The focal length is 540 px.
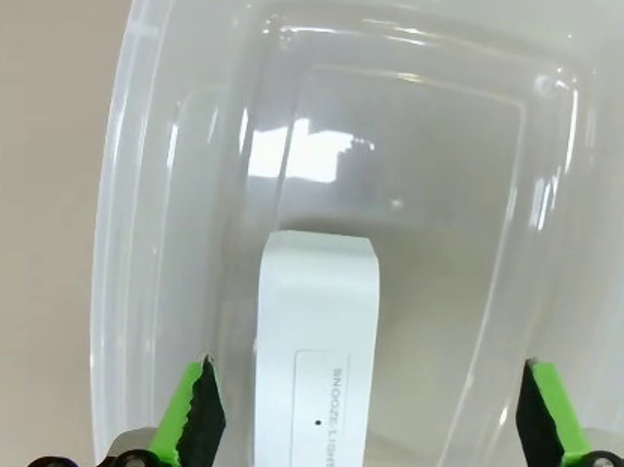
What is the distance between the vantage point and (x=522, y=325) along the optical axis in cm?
27.7

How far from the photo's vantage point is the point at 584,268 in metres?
0.267

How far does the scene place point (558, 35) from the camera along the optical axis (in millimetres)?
235

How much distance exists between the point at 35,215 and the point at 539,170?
0.278 meters

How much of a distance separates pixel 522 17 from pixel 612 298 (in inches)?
6.28

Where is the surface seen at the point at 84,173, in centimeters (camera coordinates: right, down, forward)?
(-12.5, -3.2, 28.0)

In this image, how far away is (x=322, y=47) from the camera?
0.839 feet

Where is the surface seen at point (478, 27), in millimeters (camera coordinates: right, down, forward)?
(80, -100, 242)

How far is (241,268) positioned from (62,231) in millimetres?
107

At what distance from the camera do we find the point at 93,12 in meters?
0.261

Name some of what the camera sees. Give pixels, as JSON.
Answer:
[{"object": "clear rectangular plastic tub", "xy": [143, 26]}]

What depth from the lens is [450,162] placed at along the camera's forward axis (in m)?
0.262

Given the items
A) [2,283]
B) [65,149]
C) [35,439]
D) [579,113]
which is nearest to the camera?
[579,113]

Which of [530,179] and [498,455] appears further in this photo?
[498,455]

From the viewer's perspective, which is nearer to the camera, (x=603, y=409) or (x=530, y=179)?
(x=530, y=179)

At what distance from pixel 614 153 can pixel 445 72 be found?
3.94 inches

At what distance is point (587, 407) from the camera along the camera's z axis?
28.6 cm

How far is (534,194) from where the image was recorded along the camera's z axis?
26.2 cm
